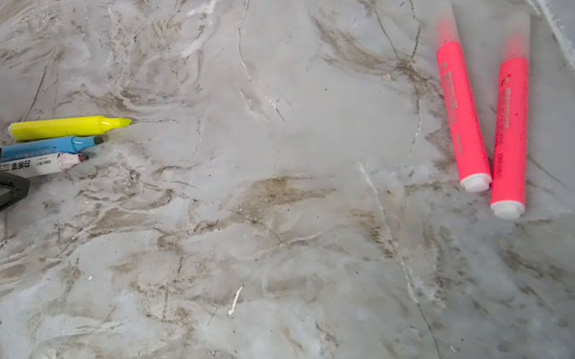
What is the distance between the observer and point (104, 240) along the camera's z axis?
28.4cm

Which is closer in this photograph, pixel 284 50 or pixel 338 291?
pixel 338 291

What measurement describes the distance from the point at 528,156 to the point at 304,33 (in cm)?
17.2

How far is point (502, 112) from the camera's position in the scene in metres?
0.279

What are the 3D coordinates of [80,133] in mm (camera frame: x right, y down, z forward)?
(-178, -37, 319)

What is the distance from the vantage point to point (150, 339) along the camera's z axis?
0.251 m

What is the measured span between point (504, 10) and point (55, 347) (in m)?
0.382

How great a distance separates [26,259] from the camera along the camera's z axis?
284 millimetres

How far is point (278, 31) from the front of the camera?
34.6 centimetres

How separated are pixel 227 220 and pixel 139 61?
0.174m

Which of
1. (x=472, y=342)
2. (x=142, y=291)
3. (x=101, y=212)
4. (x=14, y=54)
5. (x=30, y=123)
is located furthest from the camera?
(x=14, y=54)

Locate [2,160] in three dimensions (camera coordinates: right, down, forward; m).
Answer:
(-0.248, -0.016, 0.310)

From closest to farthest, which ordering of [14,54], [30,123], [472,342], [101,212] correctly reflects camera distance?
[472,342] < [101,212] < [30,123] < [14,54]

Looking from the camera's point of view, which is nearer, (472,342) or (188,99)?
(472,342)

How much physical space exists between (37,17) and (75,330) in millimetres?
330

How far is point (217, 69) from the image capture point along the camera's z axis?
338mm

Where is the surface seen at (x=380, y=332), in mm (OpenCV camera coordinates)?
(48, 80, 244)

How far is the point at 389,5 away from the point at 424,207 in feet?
0.519

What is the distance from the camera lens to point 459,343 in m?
0.239

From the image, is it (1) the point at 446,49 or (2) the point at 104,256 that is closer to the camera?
(2) the point at 104,256

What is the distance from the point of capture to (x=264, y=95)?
12.61 inches

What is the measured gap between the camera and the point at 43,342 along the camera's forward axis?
0.256 metres

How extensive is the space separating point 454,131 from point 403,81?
0.052 meters
